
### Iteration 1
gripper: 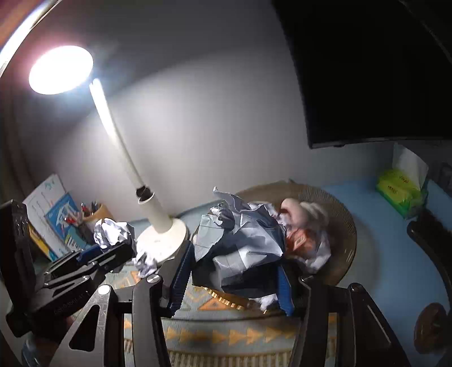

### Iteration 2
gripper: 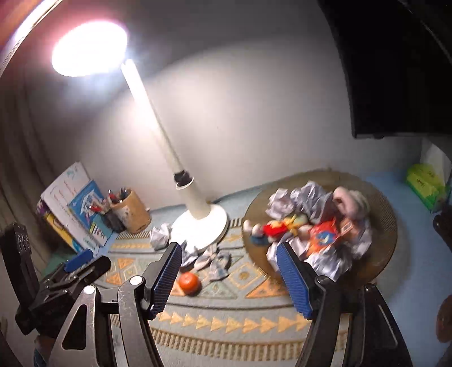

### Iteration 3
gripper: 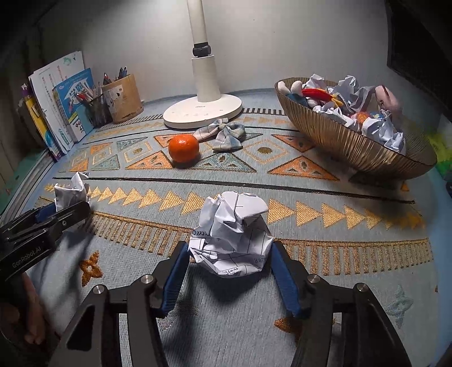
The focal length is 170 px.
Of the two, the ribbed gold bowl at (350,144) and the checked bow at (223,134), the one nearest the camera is the ribbed gold bowl.
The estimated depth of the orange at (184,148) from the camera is 19 cm.
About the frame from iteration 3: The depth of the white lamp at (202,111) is 28 cm.
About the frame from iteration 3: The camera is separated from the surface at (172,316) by 10 cm.
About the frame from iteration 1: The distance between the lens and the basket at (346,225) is 23 cm.
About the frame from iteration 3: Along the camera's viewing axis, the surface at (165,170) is 21 cm out.
